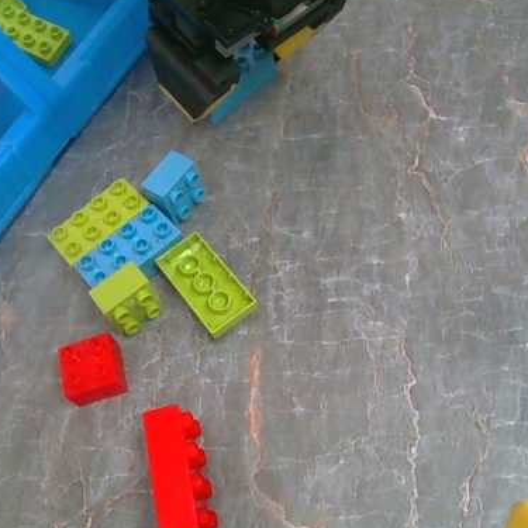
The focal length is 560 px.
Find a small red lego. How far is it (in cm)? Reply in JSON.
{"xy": [92, 368], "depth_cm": 30.7}
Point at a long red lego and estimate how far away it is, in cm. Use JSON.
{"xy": [178, 473], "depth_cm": 26.5}
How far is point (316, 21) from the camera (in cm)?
33.3
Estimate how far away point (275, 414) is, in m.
0.300
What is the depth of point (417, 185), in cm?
34.4
